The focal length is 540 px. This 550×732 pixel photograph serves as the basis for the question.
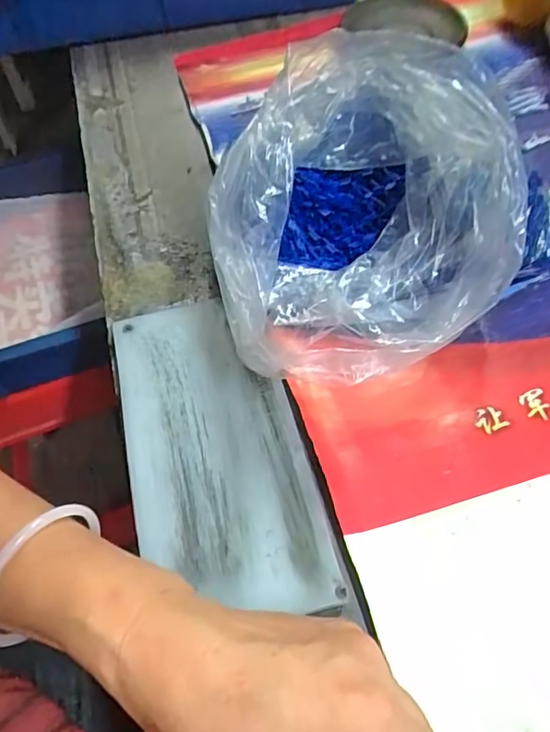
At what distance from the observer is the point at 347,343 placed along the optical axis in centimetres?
27.8

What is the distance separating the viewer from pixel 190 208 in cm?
41.0

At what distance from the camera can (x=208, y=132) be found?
1.502 feet

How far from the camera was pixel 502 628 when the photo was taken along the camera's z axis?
0.244 metres

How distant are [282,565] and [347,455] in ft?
0.219

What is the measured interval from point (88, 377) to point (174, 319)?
25.5 cm

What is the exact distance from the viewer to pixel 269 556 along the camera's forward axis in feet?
0.843

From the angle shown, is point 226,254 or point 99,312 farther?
point 99,312

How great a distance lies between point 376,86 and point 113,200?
0.220 m

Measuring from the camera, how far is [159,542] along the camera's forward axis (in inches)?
10.50

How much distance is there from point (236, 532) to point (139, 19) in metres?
0.525

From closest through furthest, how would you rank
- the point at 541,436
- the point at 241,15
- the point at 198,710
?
the point at 198,710 → the point at 541,436 → the point at 241,15

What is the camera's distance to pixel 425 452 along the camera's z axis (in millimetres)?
289

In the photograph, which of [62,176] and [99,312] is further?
[62,176]

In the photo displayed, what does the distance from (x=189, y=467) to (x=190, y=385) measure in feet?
0.165

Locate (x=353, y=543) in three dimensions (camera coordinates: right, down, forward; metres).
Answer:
(0.038, 0.087, 0.263)

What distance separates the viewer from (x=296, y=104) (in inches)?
12.37

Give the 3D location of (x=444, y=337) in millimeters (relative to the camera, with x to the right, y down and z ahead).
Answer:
(88, -15, 280)

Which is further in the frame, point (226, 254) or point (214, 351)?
point (214, 351)

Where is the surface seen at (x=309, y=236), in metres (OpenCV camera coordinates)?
(0.023, -0.086, 0.359)

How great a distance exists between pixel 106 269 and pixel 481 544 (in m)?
0.298

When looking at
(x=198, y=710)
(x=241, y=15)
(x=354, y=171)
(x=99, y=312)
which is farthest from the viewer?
(x=241, y=15)

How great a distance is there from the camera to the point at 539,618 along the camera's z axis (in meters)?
0.245
